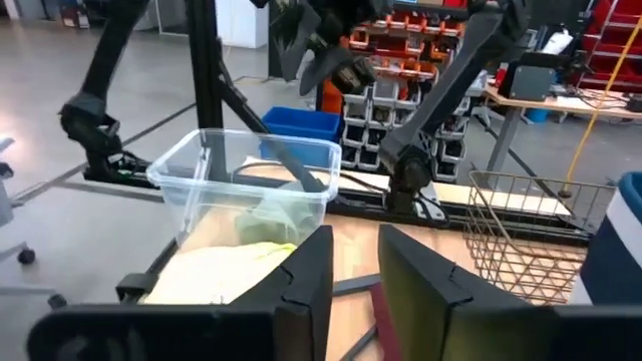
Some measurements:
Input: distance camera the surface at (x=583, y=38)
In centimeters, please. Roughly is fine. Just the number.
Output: 375
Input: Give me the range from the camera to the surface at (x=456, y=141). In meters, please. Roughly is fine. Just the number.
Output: 2.25
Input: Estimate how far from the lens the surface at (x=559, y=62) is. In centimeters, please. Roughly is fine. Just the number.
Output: 183
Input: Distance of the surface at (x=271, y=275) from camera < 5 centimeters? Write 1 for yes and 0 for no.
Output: 0
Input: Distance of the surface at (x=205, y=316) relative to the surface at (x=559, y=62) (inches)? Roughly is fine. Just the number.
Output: 93
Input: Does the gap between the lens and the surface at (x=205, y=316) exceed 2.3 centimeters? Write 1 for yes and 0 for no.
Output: 1
